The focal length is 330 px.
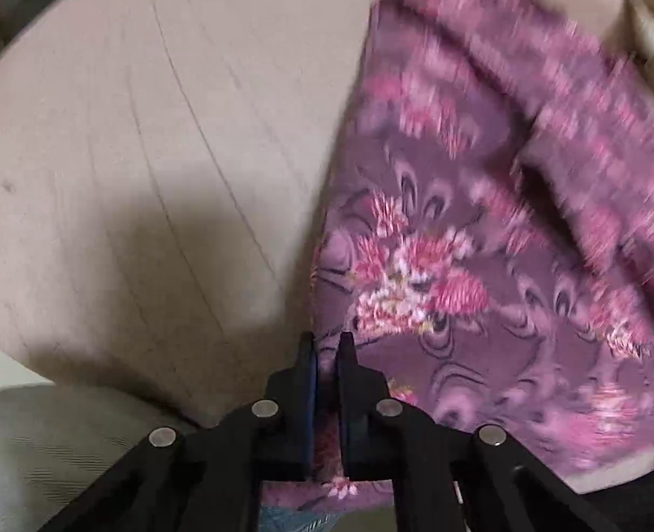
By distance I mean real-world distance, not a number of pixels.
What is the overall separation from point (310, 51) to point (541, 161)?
173 millimetres

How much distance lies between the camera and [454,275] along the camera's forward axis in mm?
148

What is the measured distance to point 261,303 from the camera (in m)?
0.139

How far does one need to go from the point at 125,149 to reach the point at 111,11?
0.247 metres

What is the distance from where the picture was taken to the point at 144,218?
146 mm

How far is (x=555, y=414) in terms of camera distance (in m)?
0.131

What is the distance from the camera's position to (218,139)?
0.164 m

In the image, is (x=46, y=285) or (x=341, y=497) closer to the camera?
(x=341, y=497)

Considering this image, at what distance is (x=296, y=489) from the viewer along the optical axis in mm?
102

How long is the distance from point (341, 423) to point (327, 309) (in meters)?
0.053

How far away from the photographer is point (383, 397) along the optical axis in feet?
0.266

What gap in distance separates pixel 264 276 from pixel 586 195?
0.194 meters

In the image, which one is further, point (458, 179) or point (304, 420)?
point (458, 179)

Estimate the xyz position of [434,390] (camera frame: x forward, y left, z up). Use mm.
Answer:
(130, -46, -54)

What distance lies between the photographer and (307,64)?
195 mm

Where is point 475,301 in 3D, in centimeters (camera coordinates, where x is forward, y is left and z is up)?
(14.6, -7.1, -1.7)

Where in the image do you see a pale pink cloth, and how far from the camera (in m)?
[140,120], 0.167 m

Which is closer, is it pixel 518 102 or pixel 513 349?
pixel 513 349

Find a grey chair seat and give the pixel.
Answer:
(32, 455)
